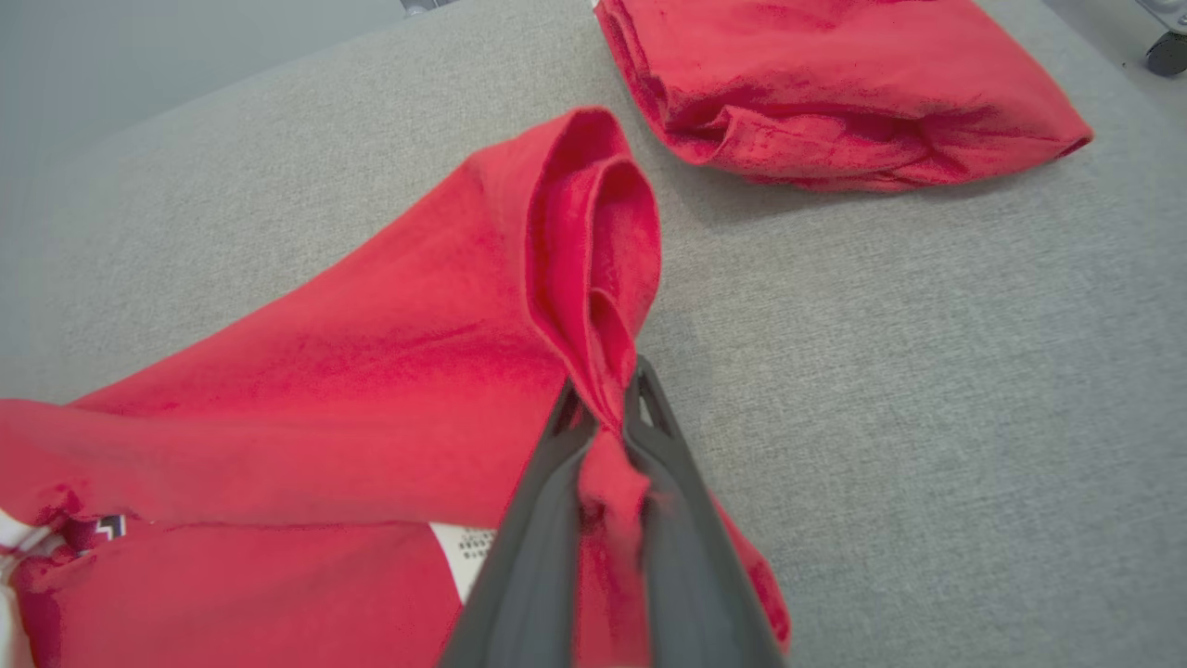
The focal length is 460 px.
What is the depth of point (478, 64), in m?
0.265
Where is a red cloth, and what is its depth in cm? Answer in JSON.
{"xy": [822, 94], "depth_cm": 15.2}
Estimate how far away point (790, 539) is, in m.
0.144
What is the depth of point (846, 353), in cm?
16.1
